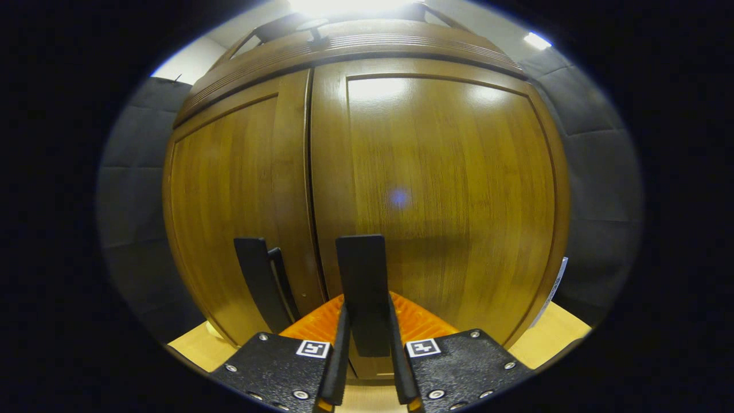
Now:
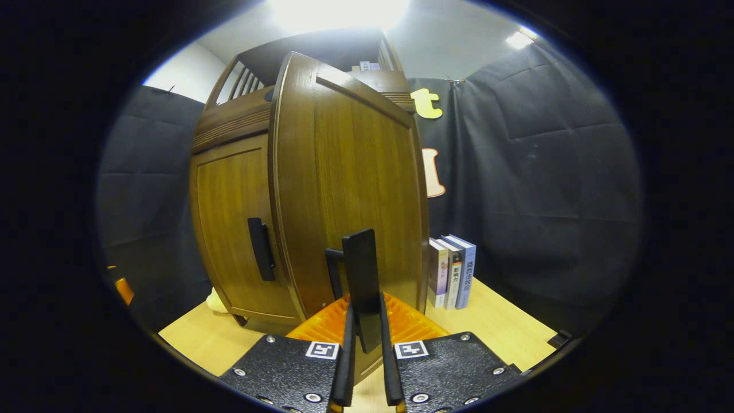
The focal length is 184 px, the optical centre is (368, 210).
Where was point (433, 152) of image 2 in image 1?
hidden
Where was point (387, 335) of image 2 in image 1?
on the gripper
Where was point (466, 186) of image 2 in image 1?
hidden
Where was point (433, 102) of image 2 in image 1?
hidden
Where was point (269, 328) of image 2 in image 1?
hidden
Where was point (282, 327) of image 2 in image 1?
hidden
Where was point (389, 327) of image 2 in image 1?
on the gripper
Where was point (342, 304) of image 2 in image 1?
on the gripper
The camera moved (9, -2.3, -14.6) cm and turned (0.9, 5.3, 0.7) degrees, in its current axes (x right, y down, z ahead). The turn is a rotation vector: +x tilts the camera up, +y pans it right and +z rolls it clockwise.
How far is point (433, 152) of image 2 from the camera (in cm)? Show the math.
Match in image 1: hidden, so can't triangulate
Depth ≈ 103.6 cm
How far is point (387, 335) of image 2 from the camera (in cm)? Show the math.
Match in image 1: it moves with the camera, so can't triangulate
Depth ≈ 7.8 cm
